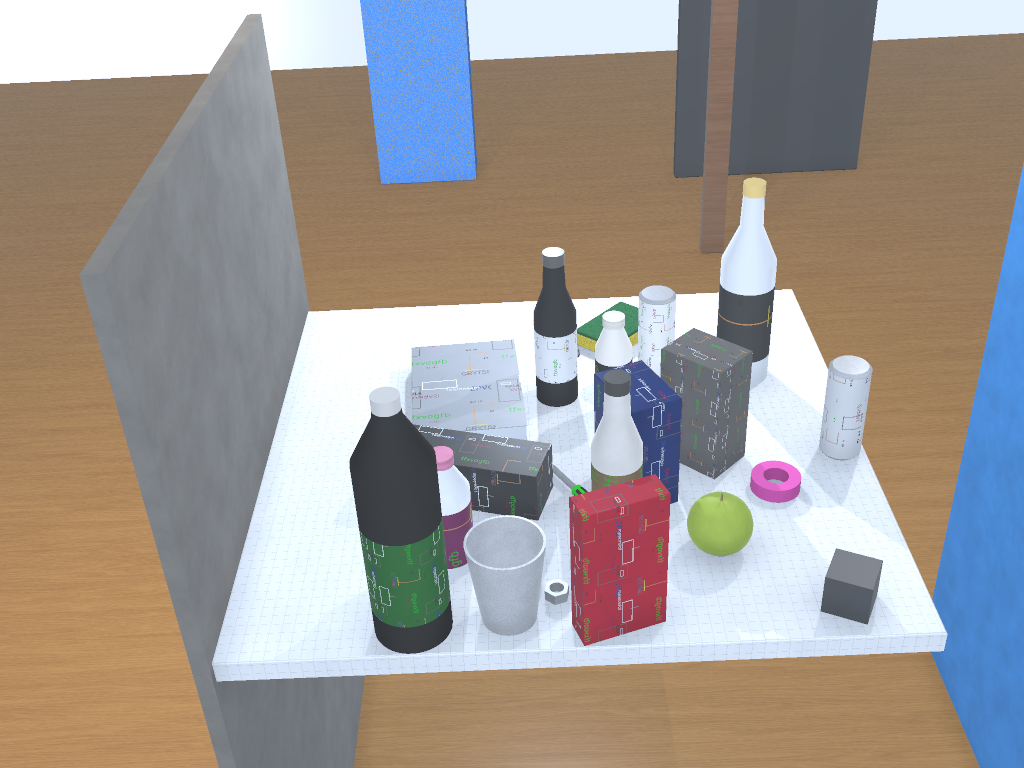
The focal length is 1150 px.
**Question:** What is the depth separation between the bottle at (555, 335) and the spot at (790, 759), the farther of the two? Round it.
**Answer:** 0.5 metres.

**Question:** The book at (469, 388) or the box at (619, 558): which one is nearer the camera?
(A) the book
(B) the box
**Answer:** B

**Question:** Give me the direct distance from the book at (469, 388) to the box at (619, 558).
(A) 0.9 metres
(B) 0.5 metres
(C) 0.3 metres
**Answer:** B

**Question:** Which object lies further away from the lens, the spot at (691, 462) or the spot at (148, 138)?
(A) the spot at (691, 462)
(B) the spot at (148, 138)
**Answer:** B

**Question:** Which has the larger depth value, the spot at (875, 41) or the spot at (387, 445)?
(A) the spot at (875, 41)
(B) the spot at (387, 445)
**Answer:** A

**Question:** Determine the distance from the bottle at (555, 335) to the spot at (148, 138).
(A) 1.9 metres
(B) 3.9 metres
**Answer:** B

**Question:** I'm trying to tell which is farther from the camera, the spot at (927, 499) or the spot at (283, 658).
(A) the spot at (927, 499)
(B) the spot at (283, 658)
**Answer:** A

